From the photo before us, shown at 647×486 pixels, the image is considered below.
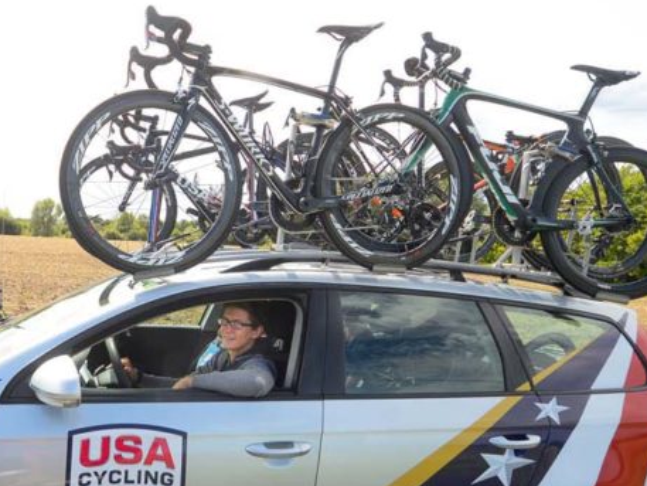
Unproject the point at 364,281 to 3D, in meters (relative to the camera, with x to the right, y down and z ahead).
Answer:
(0.16, 0.17, 3.51)

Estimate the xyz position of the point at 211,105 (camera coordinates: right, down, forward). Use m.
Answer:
(-0.61, -0.74, 4.15)

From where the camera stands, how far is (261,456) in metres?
2.97

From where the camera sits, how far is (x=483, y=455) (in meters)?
3.41

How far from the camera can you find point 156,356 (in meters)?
4.28

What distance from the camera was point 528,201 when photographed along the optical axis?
478 cm

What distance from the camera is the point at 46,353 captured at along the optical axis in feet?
9.27

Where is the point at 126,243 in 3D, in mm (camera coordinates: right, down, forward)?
(-1066, 0, 4080)

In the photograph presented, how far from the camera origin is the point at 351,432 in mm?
3159

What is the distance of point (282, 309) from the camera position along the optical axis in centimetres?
360

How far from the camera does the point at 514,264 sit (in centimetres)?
470

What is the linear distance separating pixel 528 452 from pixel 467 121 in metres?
1.95

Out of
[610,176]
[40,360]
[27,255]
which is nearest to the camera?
[40,360]

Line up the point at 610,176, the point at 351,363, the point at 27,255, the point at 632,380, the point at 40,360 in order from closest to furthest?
the point at 40,360 < the point at 351,363 < the point at 632,380 < the point at 610,176 < the point at 27,255

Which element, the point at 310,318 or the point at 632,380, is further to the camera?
the point at 632,380

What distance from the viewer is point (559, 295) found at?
4.13 meters

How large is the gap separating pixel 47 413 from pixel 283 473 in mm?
938

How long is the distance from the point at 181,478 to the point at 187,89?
2.09 metres

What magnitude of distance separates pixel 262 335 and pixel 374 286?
54 centimetres

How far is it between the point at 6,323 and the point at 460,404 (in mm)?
2167

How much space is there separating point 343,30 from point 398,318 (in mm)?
1759

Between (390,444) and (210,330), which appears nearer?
(390,444)

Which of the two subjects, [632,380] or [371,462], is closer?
[371,462]
